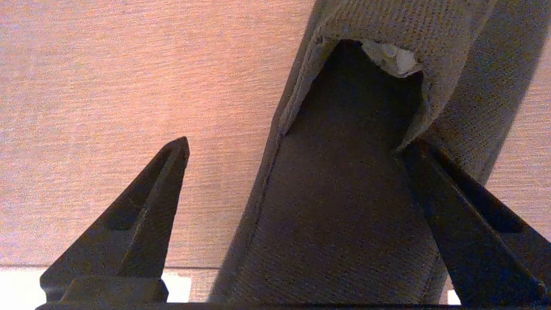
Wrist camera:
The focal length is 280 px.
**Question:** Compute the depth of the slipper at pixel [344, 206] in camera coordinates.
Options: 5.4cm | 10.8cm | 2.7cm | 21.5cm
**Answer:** 10.8cm

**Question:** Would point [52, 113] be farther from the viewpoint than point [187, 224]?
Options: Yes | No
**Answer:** Yes

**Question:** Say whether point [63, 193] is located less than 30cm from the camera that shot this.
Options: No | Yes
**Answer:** Yes

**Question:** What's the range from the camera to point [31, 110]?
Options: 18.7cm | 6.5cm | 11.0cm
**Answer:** 18.7cm

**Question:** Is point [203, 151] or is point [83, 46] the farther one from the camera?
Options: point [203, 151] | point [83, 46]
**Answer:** point [83, 46]

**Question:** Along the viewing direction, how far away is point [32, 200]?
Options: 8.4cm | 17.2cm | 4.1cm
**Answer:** 17.2cm

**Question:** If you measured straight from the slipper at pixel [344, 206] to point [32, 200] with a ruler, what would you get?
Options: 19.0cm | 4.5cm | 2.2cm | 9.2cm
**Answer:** 19.0cm

